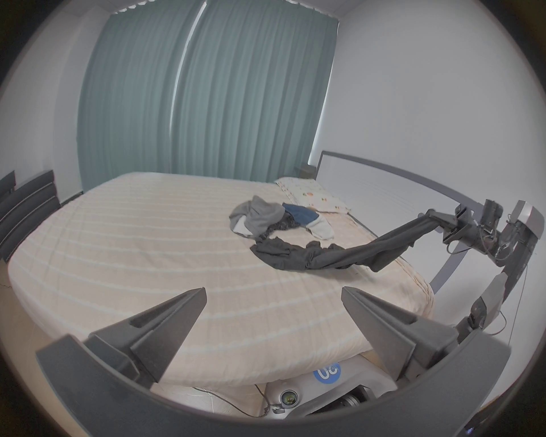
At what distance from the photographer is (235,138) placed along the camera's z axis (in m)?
1.509

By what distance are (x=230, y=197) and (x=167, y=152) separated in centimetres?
118.0

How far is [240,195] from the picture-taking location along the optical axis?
1.044 meters

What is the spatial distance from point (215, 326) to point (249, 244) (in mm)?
333

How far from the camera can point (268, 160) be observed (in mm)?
1715

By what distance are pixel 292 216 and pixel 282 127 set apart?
53.07 inches

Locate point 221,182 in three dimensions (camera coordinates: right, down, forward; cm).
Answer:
(-44.7, -31.6, 125.2)

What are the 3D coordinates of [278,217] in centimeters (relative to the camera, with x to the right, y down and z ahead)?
(2.9, -0.4, 67.1)

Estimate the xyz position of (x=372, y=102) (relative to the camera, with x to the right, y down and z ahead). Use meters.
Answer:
(0.773, -0.891, 0.813)

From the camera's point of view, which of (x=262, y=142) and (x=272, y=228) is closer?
(x=272, y=228)

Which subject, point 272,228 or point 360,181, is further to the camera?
point 360,181

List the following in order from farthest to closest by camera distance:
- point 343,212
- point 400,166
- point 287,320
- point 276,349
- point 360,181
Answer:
1. point 343,212
2. point 360,181
3. point 400,166
4. point 287,320
5. point 276,349

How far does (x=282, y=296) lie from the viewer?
0.390 m

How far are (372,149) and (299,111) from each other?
1077 mm

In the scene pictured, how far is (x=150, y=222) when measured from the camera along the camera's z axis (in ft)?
1.760

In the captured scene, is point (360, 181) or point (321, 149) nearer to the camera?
point (360, 181)

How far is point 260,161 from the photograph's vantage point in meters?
1.705

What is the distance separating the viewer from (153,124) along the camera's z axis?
3.909 ft

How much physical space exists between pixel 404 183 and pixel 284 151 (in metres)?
1.398

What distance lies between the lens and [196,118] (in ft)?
4.271

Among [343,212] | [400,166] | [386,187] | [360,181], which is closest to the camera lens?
[400,166]

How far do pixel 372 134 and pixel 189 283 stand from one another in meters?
1.342

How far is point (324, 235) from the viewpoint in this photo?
0.697 meters
